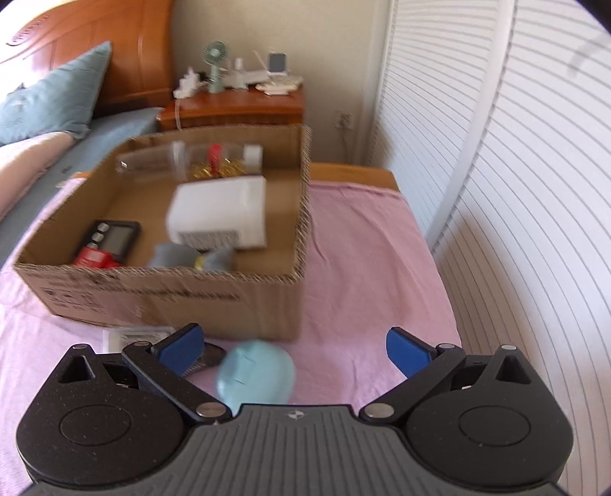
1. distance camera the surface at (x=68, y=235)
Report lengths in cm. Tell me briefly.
From the viewpoint of this photo, the surface at (x=68, y=235) is 22.6 cm away.
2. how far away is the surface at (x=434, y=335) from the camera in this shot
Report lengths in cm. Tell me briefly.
The z-distance from the camera to the surface at (x=434, y=335) is 21.3 cm.
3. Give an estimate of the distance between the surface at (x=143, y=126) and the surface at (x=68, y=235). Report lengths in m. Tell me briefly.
As the crow flies, the surface at (x=143, y=126) to the surface at (x=68, y=235) is 0.690 m.
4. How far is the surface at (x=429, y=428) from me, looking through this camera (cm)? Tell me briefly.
The z-distance from the camera to the surface at (x=429, y=428) is 4.8 cm.
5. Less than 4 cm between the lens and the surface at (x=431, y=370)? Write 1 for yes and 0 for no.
0
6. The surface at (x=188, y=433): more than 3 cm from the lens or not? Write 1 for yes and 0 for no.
1
